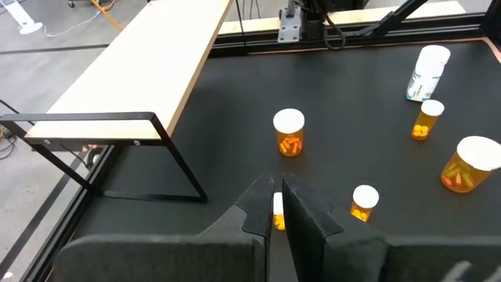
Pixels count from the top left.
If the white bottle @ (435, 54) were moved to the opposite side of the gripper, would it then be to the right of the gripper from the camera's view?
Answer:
no
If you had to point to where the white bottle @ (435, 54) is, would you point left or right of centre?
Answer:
right
